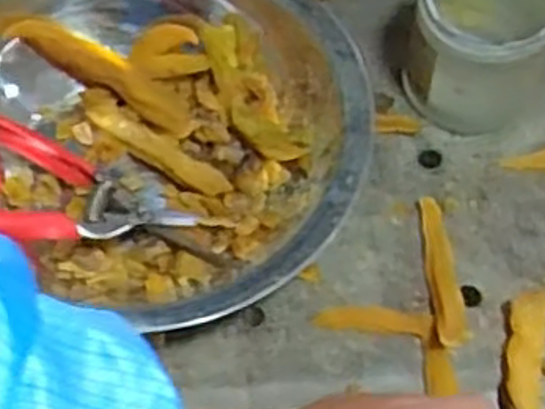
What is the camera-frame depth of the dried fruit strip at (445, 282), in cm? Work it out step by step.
Opposite edges: (426, 197), (455, 348)
Actual span across the line of sight ~ 9.1 cm
Apparent span = sqrt((455 - 426)**2 + (348 - 197)**2) = 154 px
Focal length ~ 970 px
Distance from the camera = focal length * actual span / apparent span = 970 * 9.1 / 154 = 57.3 cm
